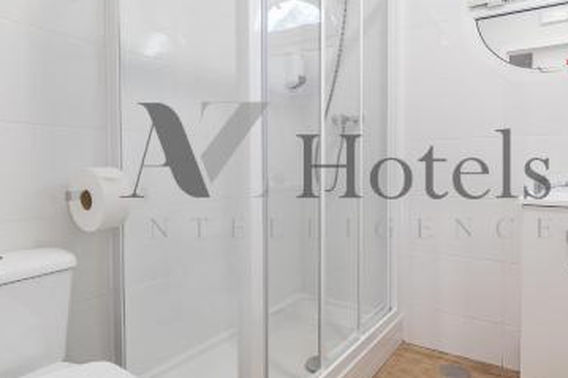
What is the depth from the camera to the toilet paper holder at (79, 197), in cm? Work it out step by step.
Opposite edges: (65, 199), (92, 199)
Physical span across the line of sight ≈ 7.6 cm
Span in the image = 92 - 65 = 27 px
Focal length ≈ 380 px
Depth = focal length * physical span / span in the image = 380 * 7.6 / 27 = 107.0 cm
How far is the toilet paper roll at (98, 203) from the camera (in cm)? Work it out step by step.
Opposite edges: (98, 167), (98, 231)
Physical span across the line of sight ≈ 17.8 cm
Span in the image = 231 - 167 = 64 px
Depth = focal length * physical span / span in the image = 380 * 17.8 / 64 = 105.7 cm
